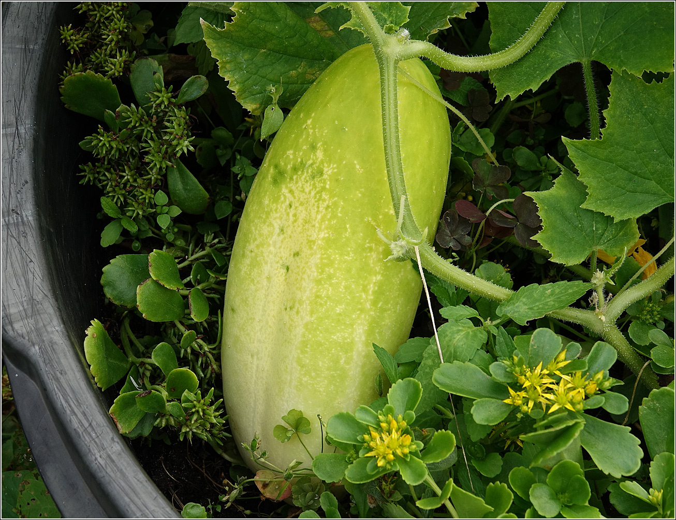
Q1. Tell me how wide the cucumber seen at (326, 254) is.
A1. 0.097 meters.

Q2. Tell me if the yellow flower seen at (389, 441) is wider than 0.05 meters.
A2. No.

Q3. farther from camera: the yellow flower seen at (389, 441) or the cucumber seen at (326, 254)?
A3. The cucumber.

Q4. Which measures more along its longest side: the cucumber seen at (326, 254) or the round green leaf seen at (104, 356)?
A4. The cucumber.

